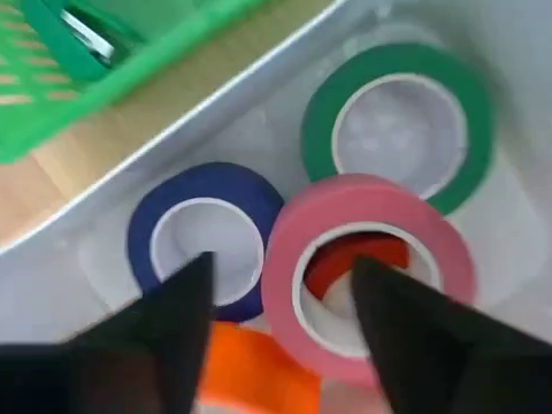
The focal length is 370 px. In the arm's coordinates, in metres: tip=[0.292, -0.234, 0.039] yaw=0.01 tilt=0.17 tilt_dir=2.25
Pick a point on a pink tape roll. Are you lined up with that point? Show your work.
Pink tape roll: at (283, 271)
Going straight down, the gripper lands at: (287, 268)
Gap right in the picture ≈ -0.001 m
Gap up in the picture ≈ 0.000 m
Picture right, in the arm's axes = (cos(yaw), sin(yaw)) = (cos(0.01), sin(0.01)) = (1.000, 0.010)
Picture up, in the arm's axes = (-sin(yaw), cos(yaw)) = (-0.010, 1.000)
Move = gap right · picture right + gap up · picture up = -0.001 · (1.000, 0.010) + 0.000 · (-0.010, 1.000) = (-0.001, 0.000) m
New position = tip + move = (0.292, -0.234) + (-0.001, 0.000) = (0.291, -0.234) m
Length of the move = √((-0.001)² + 0.000²) = 0.001 m
Lined up (within 0.02 m)? 0.001 < 0.02, so yes
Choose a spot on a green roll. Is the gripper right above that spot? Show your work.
Green roll: at (398, 121)
Going straight down, the gripper lands at: (287, 268)
Gap right in the picture ≈ 0.035 m
Gap up in the picture ≈ 0.043 m
Picture right, in the arm's axes = (cos(yaw), sin(yaw)) = (cos(0.01), sin(0.01)) = (1.000, 0.010)
Picture up, in the arm's axes = (-sin(yaw), cos(yaw)) = (-0.010, 1.000)
Move = gap right · picture right + gap up · picture up = 0.035 · (1.000, 0.010) + 0.043 · (-0.010, 1.000) = (0.035, 0.043) m
New position = tip + move = (0.292, -0.234) + (0.035, 0.043) = (0.327, -0.191) m
Length of the move = √(0.035² + 0.043²) = 0.055 m
Lined up (within 0.02 m)? 0.055 ≥ 0.02, so no
